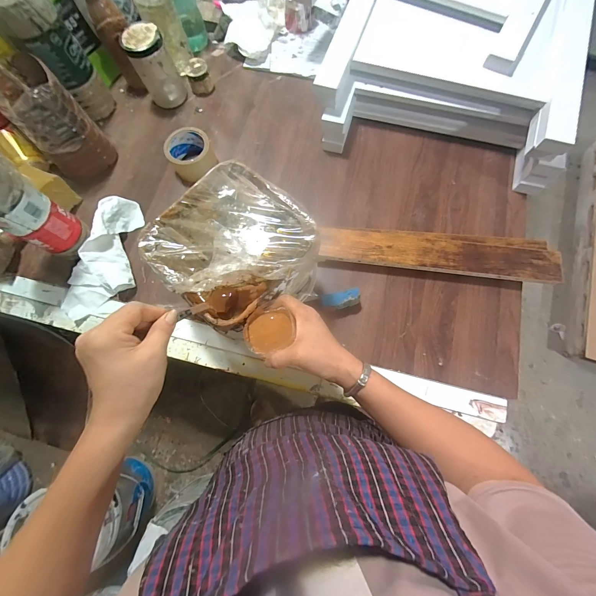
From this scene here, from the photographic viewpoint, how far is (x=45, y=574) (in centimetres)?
21.9

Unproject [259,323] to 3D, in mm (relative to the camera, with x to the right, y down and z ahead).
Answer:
(-51, 33, 374)

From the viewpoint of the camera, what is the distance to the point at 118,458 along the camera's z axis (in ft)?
0.818

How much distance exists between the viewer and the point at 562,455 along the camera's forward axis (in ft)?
4.326

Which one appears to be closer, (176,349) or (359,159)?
(176,349)

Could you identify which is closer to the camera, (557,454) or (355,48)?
(355,48)

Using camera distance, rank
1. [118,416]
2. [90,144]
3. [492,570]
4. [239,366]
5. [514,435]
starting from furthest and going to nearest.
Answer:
[514,435] → [90,144] → [239,366] → [118,416] → [492,570]

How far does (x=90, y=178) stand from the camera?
668mm

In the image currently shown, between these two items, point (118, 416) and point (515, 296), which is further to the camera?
point (515, 296)

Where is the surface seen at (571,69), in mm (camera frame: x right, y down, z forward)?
(511, -428, 528)

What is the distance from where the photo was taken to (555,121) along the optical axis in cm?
49.5

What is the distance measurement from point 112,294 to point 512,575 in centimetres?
66.4

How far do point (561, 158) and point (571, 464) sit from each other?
1.515m

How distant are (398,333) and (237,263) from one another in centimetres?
34.3

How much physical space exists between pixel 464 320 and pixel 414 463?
0.368 metres

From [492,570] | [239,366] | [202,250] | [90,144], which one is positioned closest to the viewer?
[492,570]

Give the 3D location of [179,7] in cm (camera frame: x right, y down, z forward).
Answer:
(-27.4, -66.9, 64.9)

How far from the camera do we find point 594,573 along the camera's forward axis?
177 mm

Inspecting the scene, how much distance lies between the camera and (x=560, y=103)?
504mm

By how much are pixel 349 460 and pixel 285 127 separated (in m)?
0.692

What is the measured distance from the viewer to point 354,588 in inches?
6.86

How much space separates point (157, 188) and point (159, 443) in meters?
1.193

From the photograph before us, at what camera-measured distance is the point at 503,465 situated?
11.30 inches
